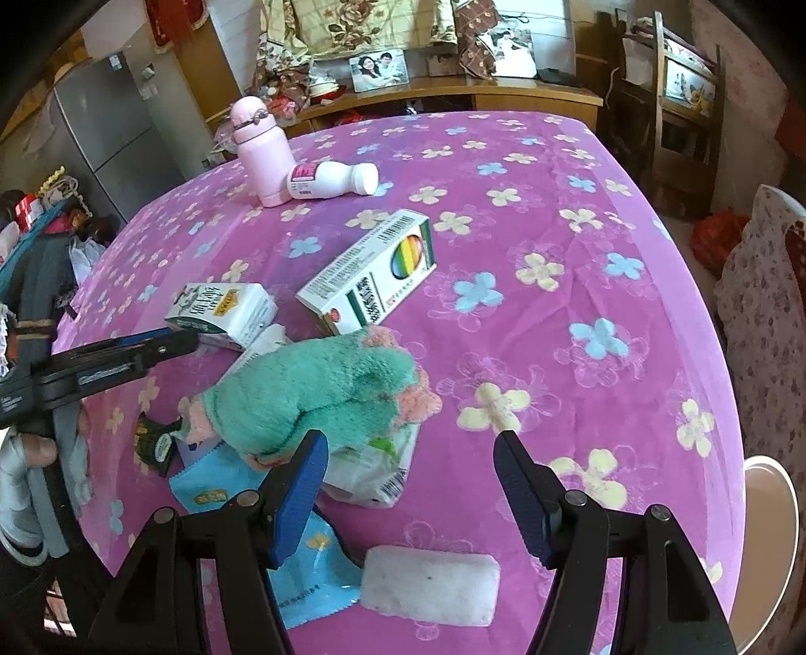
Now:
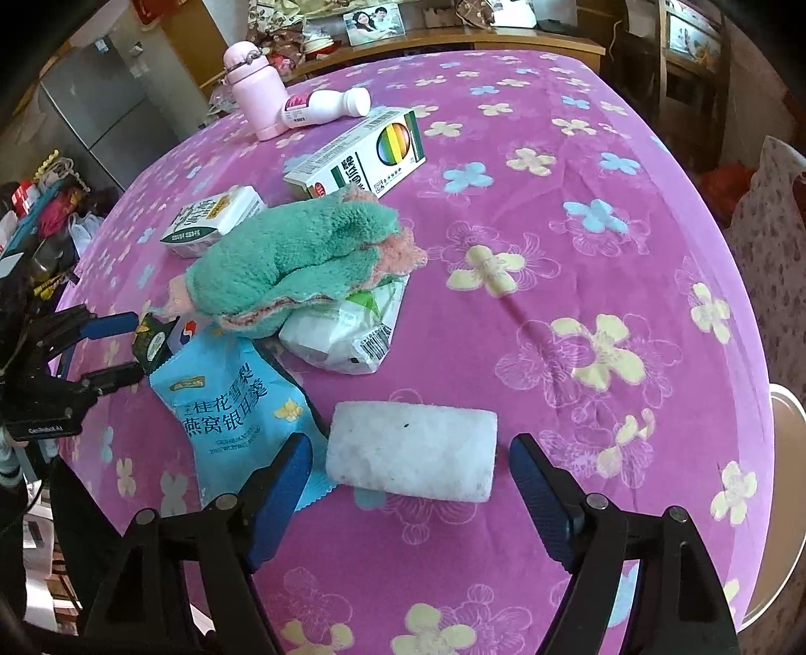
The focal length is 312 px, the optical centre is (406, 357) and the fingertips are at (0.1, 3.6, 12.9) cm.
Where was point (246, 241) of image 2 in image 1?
[268, 387]
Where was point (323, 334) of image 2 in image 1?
[345, 474]
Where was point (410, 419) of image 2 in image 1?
[432, 573]
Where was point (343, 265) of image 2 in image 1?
[364, 414]
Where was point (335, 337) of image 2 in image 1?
[357, 479]
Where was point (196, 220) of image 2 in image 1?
[203, 311]
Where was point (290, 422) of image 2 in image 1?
[321, 551]
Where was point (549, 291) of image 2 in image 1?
[550, 429]
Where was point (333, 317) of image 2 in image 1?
[354, 460]
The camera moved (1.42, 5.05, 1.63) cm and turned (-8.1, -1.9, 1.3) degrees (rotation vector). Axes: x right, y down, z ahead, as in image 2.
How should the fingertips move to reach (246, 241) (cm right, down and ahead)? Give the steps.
Match in image 1: (268, 387)
Lens distortion: too large to triangulate
Estimated depth ≈ 12.5 cm
Right of the camera ≈ -7.5 cm
Down from the camera ≈ -5.5 cm
Offset = (right, down, depth) - fingertips = (-7.5, -5.5, 12.5) - (0.1, 3.6, 12.9) = (-7.6, -9.1, -0.4) cm
Between the fingers? no
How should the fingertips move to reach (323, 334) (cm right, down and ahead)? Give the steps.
Match in image 1: (345, 474)
Lens distortion: too large to triangulate
Estimated depth ≈ 14.2 cm
Right of the camera = (x - centre x) × depth / focal length = (323 - 406) × 14.2 / 312 = -3.8 cm
Down from the camera = (y - centre y) × depth / focal length = (334 - 357) × 14.2 / 312 = -1.0 cm
Offset = (right, down, depth) - fingertips = (-3.8, -1.0, 14.2) - (0.1, 3.6, 12.9) = (-3.9, -4.6, 1.3) cm
Between the fingers? no
